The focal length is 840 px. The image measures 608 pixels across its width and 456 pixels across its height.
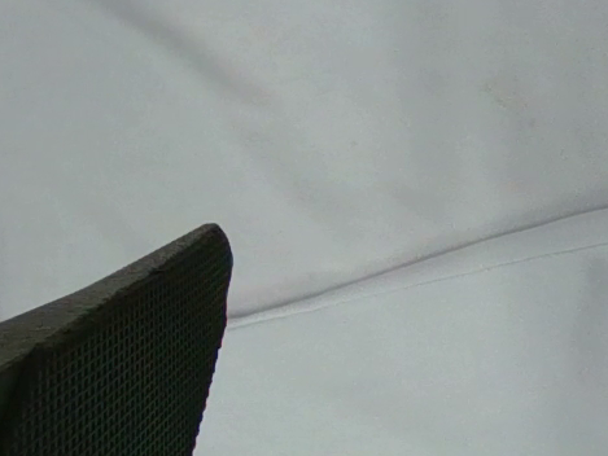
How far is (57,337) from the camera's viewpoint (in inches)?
4.07

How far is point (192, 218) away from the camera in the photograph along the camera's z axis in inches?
14.06

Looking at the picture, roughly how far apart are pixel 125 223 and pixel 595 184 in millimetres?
204

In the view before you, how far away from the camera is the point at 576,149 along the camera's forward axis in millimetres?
264

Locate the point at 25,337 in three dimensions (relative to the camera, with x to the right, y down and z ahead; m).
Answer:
(-0.030, 0.012, 0.105)

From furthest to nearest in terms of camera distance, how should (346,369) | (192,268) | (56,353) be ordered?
(346,369), (192,268), (56,353)

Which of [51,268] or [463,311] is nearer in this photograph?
[463,311]

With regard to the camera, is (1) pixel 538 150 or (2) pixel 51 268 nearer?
(1) pixel 538 150

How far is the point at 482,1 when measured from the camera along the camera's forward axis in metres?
0.27

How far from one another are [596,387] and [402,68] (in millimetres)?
130

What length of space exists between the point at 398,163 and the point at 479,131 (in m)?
0.03

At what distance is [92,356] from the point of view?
108 mm

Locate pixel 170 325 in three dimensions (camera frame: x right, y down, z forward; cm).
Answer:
(-1.8, 1.4, 13.1)

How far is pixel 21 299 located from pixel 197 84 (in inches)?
5.69

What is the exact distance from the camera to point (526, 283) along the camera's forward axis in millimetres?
282

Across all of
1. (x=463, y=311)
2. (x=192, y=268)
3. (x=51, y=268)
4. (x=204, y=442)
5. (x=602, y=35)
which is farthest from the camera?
(x=51, y=268)

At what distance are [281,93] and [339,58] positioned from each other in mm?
28

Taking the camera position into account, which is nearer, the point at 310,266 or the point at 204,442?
the point at 310,266

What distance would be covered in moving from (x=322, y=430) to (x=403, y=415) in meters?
0.04

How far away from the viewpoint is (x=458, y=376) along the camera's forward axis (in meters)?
0.30

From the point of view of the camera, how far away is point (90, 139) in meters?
0.38

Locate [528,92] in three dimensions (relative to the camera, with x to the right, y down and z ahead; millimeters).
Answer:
(75, -45, 269)

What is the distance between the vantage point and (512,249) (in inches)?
11.11
